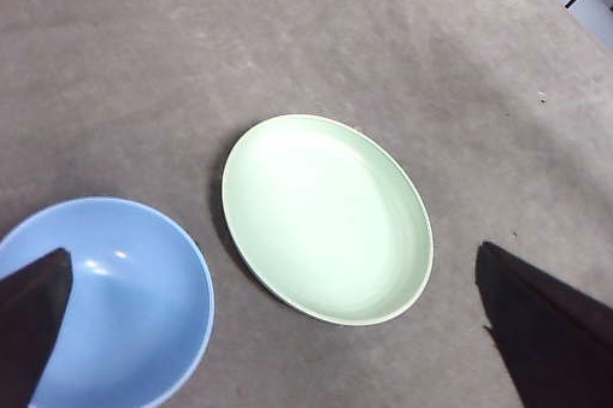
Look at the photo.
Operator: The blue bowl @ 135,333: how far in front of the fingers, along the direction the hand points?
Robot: Approx. 18.9 cm.
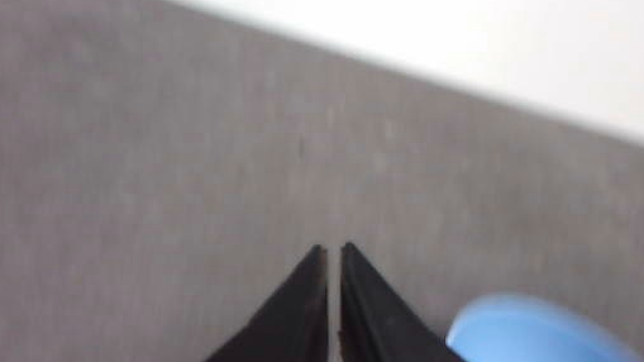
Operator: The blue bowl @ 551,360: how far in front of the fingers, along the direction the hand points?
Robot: Approx. 15.5 cm.
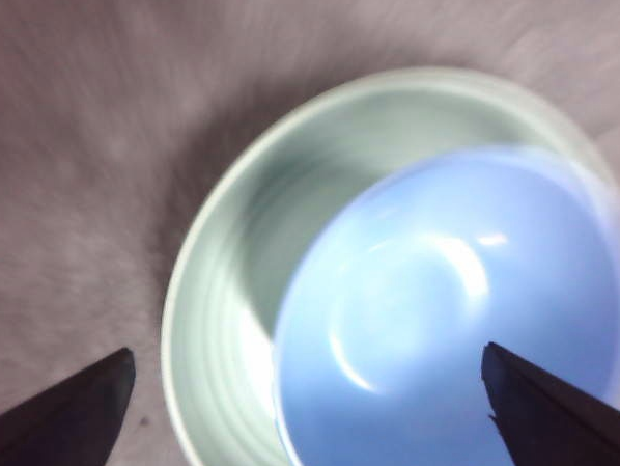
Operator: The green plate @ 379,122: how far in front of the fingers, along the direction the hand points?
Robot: Approx. 8.6 cm.
